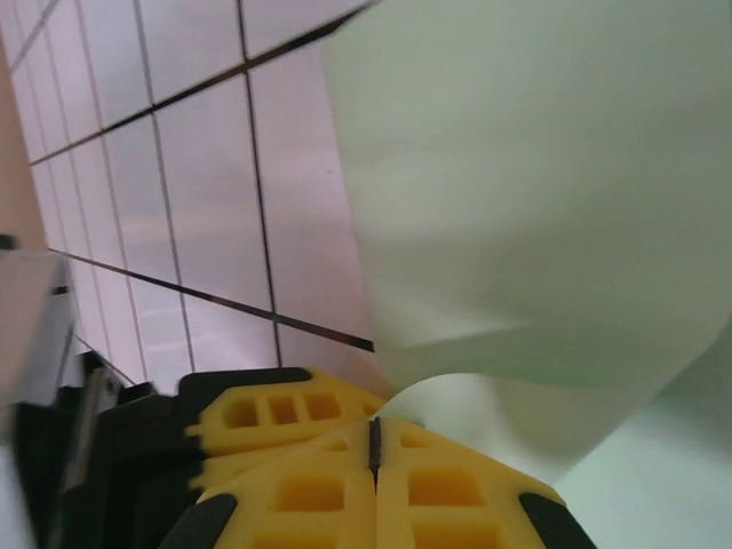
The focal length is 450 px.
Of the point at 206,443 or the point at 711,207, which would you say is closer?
the point at 711,207

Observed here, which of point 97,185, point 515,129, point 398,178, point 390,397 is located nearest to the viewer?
point 515,129

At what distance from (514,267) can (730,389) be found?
4.7cm

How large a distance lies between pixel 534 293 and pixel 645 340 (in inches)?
0.96

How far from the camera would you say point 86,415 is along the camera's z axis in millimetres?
128

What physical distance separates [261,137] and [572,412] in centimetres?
14.1

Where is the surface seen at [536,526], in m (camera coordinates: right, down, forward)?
(0.021, 0.030, 0.055)

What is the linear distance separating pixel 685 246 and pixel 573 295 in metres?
0.023

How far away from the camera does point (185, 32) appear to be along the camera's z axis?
200 millimetres

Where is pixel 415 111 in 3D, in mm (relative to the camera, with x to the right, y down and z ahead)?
(13, -44, 119)

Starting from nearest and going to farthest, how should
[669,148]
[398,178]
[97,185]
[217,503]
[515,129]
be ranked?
[217,503]
[669,148]
[515,129]
[398,178]
[97,185]

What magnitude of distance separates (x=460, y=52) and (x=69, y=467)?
0.142m

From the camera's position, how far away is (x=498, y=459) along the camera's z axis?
0.116 metres

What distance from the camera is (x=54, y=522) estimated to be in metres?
0.104

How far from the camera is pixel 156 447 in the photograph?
0.370 ft

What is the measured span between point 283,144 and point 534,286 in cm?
10.4

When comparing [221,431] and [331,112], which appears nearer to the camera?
[221,431]

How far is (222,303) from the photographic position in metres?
0.227

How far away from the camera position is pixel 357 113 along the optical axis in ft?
0.442

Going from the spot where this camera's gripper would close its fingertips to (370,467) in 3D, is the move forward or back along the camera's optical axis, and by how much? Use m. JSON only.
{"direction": "back", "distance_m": 0.023}

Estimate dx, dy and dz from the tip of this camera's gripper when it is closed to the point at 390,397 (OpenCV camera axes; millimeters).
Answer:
(6, 5, 57)

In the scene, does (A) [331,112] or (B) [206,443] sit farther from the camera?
(A) [331,112]

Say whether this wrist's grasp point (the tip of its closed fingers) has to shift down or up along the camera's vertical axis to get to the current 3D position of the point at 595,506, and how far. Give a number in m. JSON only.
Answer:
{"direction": "down", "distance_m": 0.019}

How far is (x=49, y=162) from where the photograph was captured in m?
0.453

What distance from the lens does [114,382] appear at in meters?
0.150

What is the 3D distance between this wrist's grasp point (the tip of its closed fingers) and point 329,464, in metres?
0.023

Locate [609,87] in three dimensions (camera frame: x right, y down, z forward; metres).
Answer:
(0.047, -0.037, 0.086)
